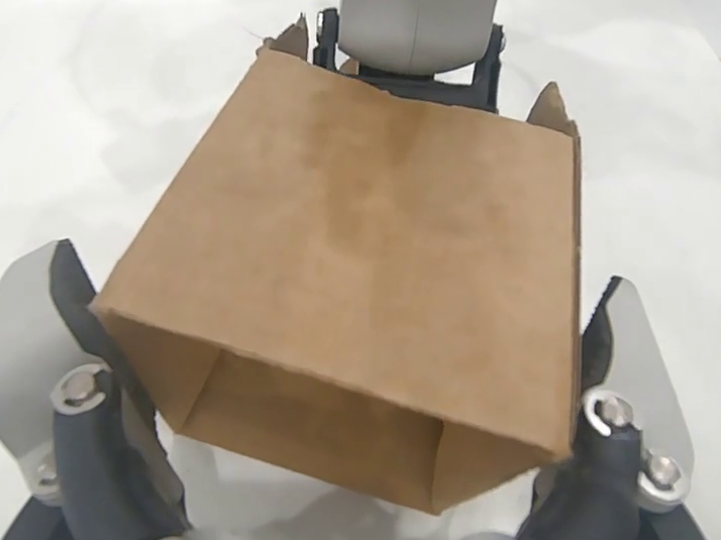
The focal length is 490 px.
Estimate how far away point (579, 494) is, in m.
0.07
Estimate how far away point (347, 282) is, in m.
0.08
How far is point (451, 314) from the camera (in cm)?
8.3
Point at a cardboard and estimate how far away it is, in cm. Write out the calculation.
Position in the image: (345, 294)
Opposite edges: (153, 211), (577, 321)
Size in pixels = √((577 − 153)² + (321 − 211)²) = 438 px
Actual size ≈ 7.9 cm
Depth = focal length × actual size / size in pixels = 490 × 7.9 / 438 = 8.8 cm
